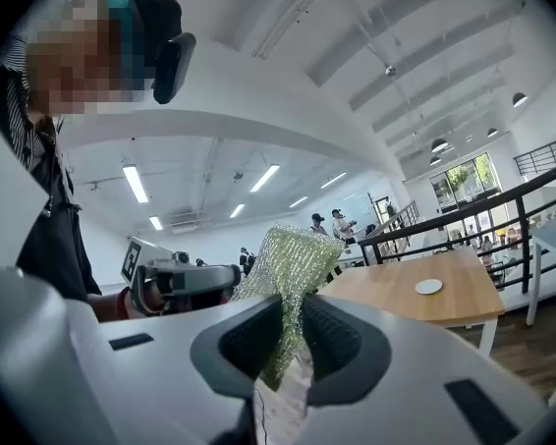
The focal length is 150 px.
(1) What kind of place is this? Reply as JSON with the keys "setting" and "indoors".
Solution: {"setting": "large open room with white walls and ceiling lights", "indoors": true}
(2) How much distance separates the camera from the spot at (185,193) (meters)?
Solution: about 3.42m
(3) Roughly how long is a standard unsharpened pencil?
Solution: About 19 cm
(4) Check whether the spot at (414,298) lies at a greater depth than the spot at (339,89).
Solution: no
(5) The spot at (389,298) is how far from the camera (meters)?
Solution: about 0.68m
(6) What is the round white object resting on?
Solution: The wooden tabletop
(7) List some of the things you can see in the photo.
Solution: Gripper, green textured material, table, white disc, railing, people, ceiling lights, window
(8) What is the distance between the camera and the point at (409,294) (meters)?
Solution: about 0.60m
